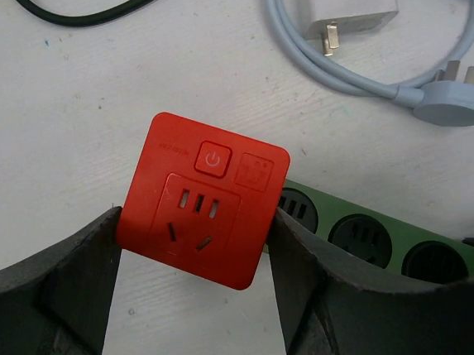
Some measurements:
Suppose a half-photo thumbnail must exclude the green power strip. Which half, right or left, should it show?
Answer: left
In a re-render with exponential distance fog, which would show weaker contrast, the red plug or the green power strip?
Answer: the green power strip
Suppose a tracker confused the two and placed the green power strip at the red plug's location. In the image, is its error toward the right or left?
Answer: left
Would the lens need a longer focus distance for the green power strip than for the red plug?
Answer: yes
